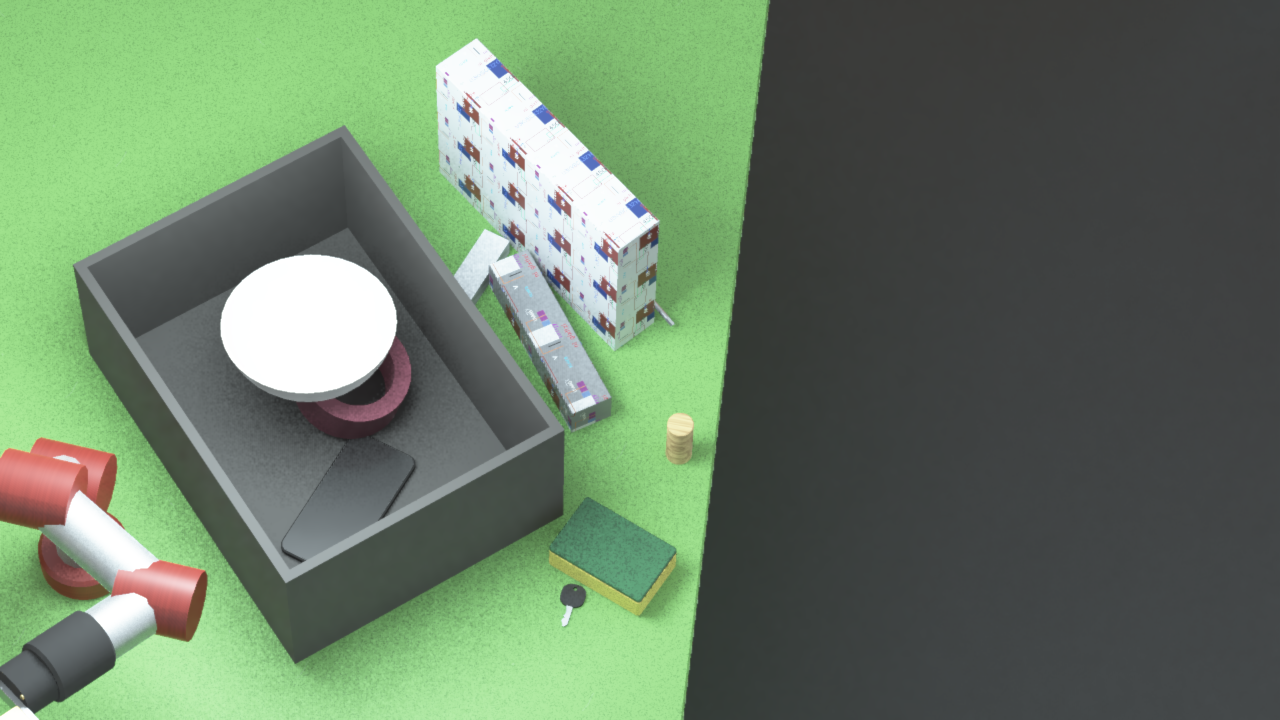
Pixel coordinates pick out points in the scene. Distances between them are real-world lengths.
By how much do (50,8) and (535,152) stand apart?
2.024 feet

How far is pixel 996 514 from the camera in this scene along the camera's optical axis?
4.61 m

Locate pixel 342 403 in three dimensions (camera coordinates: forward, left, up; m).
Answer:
(3.870, 0.286, -0.042)

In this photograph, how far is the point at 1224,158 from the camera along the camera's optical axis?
15.948ft

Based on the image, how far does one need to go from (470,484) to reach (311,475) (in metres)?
0.24

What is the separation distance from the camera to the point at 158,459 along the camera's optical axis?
390.9 cm

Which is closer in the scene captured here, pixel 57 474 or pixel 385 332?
pixel 57 474

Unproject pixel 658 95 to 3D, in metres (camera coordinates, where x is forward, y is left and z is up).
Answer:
(4.136, -0.019, 0.272)

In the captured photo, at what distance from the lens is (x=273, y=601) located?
3748 millimetres

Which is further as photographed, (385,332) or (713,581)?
(713,581)

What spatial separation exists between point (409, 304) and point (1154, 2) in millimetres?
1376

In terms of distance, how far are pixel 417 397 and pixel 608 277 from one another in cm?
23.2

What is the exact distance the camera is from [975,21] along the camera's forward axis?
16.250ft

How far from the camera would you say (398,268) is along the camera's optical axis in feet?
12.95

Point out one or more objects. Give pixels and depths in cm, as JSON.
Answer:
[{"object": "box", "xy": [547, 194], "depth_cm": 387.9}, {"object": "block", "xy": [480, 263], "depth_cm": 400.4}]

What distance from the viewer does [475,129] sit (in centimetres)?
393.1

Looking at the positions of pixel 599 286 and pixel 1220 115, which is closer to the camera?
pixel 599 286

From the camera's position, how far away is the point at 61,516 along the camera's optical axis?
3.57 meters
